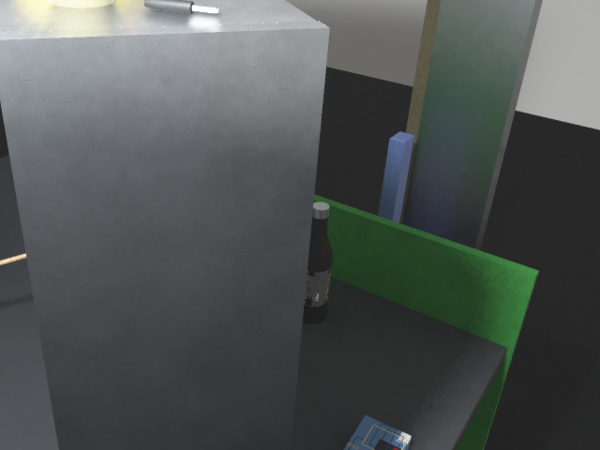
### What distance separates the spot at pixel (231,307) from the camera (m)? Number only.
0.508

### Quick one: the bottle at (318,266) or the plug at (178,6), which is farther out from the camera?
bottle

### The spot at pixel (532,432) closer than the spot at pixel (314,241)?
No

### Is the spot at pixel (58,408) further back in the scene than the spot at pixel (478,133)?
No

### What's the distance from my viewpoint to the spot at pixel (49,3) (m)? Number only.
0.440

### How far do you reckon the bottle at (318,266) is from the spot at pixel (314,241) (m)? Number only.
0.046

